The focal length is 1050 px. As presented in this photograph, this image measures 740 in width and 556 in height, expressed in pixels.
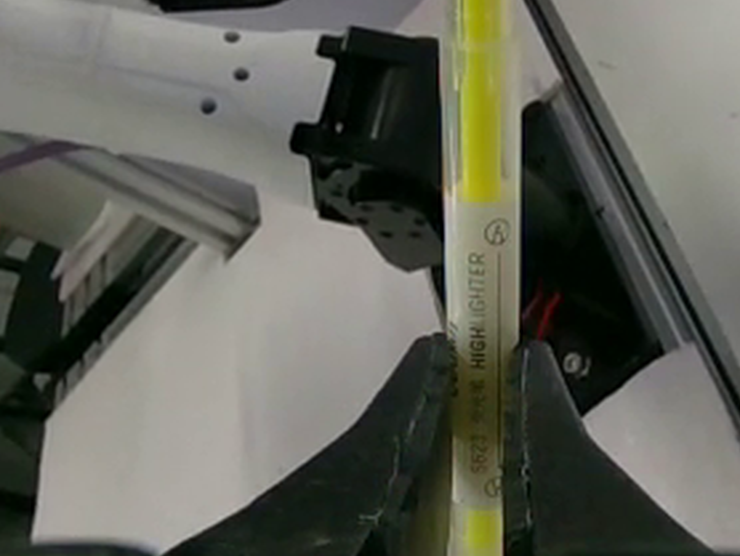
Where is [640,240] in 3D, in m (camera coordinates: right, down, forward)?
(0.127, -0.017, 0.480)

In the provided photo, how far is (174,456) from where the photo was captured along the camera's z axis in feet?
2.535

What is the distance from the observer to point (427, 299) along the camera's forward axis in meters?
0.601

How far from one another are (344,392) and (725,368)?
269 millimetres

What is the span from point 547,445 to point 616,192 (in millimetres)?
421

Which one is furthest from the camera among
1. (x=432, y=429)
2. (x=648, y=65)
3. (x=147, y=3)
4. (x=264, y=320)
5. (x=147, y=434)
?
(x=147, y=434)

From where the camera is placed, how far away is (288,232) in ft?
2.556

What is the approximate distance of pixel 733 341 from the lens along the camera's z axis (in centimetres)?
41.7

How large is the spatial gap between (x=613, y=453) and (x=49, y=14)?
0.297m

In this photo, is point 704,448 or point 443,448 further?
point 704,448

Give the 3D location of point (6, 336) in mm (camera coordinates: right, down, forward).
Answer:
(-596, 95, 1845)

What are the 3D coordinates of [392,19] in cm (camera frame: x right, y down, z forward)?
(1.7, -18.7, 75.7)

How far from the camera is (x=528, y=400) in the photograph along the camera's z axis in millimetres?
116

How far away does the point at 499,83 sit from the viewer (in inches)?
4.84

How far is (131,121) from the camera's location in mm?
452

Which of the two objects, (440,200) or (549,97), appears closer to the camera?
(440,200)

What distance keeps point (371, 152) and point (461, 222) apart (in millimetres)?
300

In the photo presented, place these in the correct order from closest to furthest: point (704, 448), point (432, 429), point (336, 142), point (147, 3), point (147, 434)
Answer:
point (432, 429)
point (147, 3)
point (704, 448)
point (336, 142)
point (147, 434)

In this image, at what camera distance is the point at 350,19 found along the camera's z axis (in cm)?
75.4

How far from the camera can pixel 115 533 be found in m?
0.799

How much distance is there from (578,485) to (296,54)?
0.377m

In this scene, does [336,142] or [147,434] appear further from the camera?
[147,434]

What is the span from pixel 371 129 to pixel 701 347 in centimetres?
16.6
